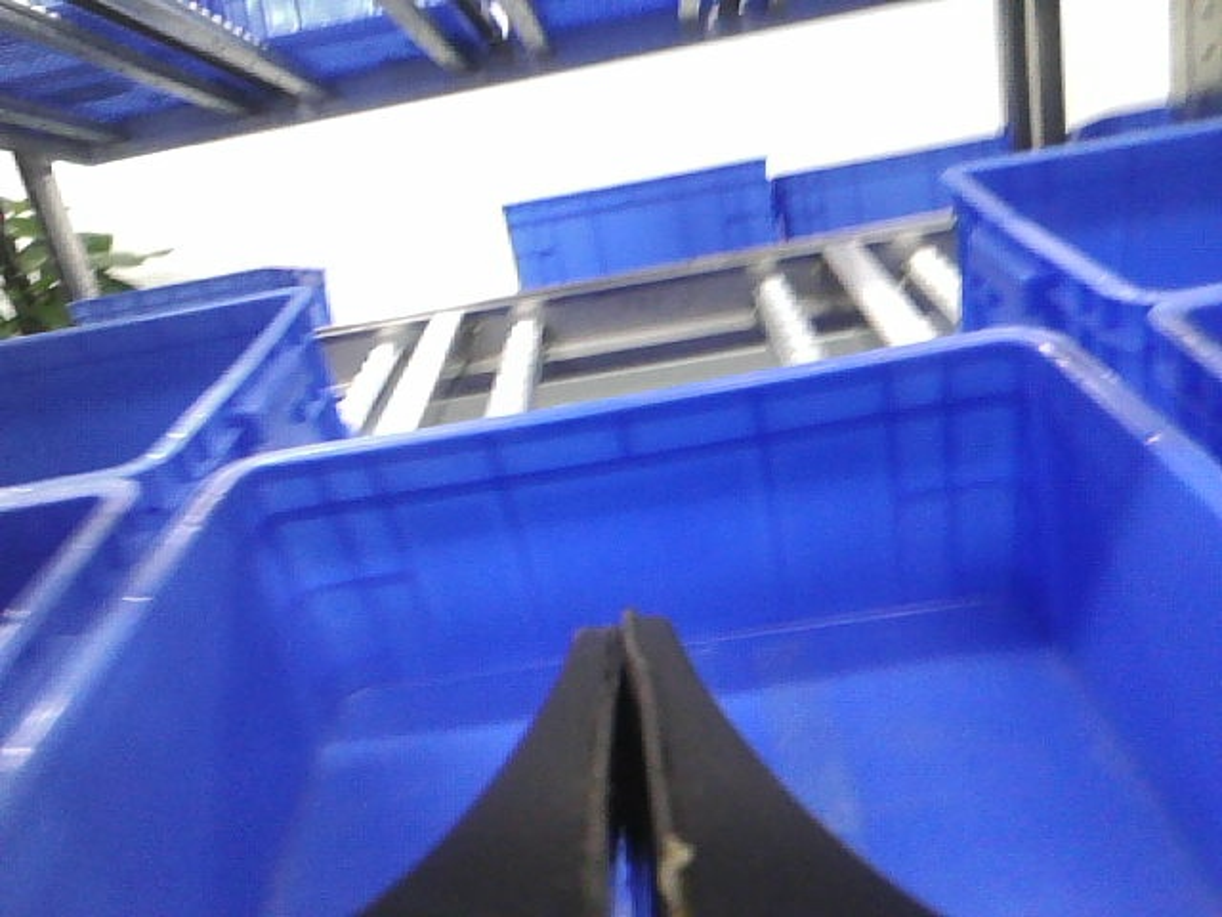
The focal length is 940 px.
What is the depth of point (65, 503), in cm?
50.8
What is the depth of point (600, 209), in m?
1.52
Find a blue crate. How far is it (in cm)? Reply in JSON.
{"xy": [608, 230], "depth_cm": 153.4}
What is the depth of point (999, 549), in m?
0.51
